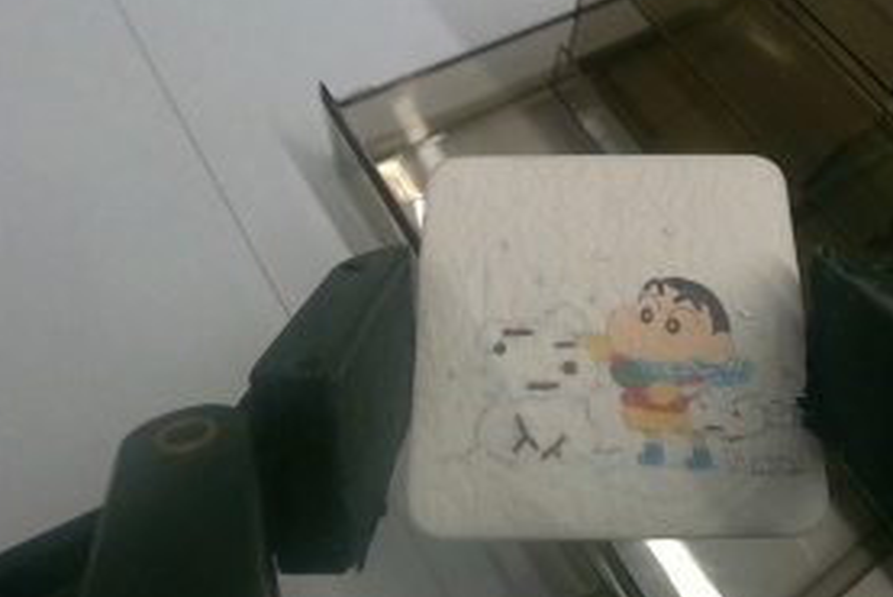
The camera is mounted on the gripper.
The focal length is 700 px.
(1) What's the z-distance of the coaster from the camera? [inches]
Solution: 3.4 in
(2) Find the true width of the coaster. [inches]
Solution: 1.9 in
